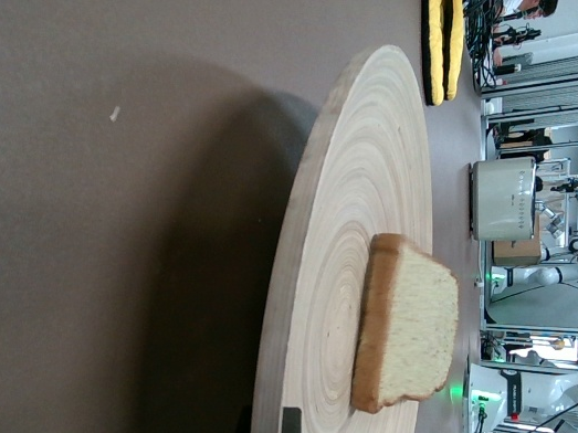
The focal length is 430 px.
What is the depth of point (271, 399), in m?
0.112
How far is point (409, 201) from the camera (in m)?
0.300
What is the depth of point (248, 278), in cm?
19.0
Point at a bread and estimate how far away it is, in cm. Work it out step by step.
Pixel: (410, 298)
Opposite edges: (398, 401), (418, 249)
Span in the image = √((418 - 398)² + (401 - 249)²) = 153 px
Physical span ≈ 10.1 cm
Depth = focal length · physical span / span in the image = 430 · 10.1 / 153 = 28.4 cm
